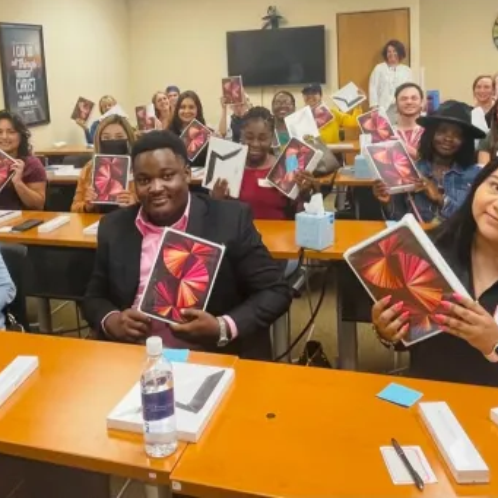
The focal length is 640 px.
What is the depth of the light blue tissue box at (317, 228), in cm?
274.4
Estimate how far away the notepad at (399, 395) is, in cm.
144.8
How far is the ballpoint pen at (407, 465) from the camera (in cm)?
119.2
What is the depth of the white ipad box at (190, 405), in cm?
142.5
